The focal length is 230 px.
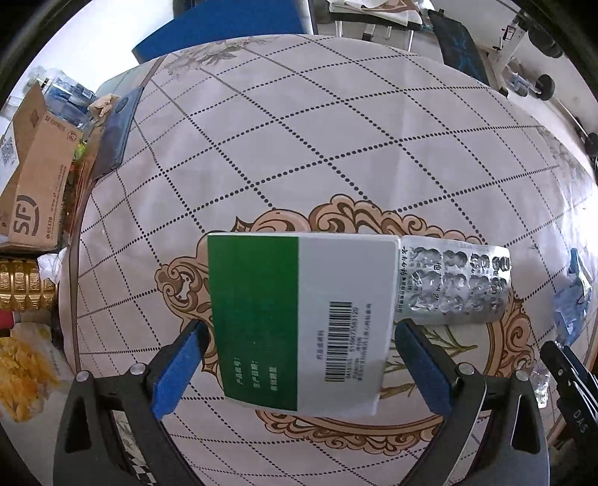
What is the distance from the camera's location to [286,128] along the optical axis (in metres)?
0.167

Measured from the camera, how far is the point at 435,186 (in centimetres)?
14.6

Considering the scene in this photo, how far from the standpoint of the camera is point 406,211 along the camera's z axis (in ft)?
0.485

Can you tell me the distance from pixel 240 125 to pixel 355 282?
170 mm

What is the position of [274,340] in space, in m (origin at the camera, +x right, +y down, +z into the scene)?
(-0.011, 0.034, 0.085)

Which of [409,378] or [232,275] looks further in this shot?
[409,378]

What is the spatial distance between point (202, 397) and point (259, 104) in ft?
0.864

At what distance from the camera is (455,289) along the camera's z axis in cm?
13.7

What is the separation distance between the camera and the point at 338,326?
0.081 meters

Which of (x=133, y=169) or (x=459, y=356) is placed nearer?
(x=459, y=356)

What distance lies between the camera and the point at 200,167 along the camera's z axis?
0.175 m

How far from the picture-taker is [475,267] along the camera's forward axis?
0.441 ft

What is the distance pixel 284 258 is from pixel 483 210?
0.164 meters

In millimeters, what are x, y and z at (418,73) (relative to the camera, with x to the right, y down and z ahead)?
(118, -182, 155)

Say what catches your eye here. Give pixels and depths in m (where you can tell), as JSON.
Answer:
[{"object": "silver blister pack", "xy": [453, 283], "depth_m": 0.137}, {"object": "round table", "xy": [299, 149], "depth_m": 0.163}, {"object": "yellow snack bag", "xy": [22, 378]}, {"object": "cardboard box", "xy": [33, 186]}]

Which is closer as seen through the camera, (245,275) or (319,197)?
(245,275)

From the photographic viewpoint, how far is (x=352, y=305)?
80 millimetres

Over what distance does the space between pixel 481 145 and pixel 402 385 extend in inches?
8.36
